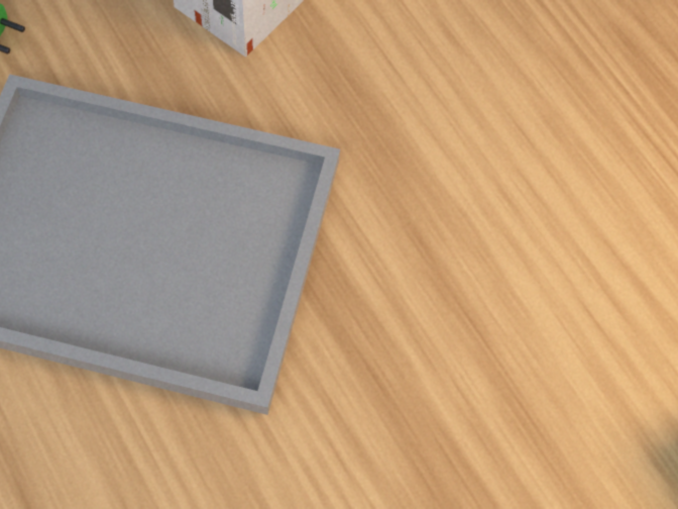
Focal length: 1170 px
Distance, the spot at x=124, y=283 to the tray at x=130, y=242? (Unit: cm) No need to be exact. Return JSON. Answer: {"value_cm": 3}
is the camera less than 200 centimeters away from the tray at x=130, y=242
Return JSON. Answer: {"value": true}
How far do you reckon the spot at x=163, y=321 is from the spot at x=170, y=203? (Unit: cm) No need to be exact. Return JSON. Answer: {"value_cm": 8}
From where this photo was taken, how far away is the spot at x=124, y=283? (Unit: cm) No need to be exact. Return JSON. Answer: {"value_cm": 71}
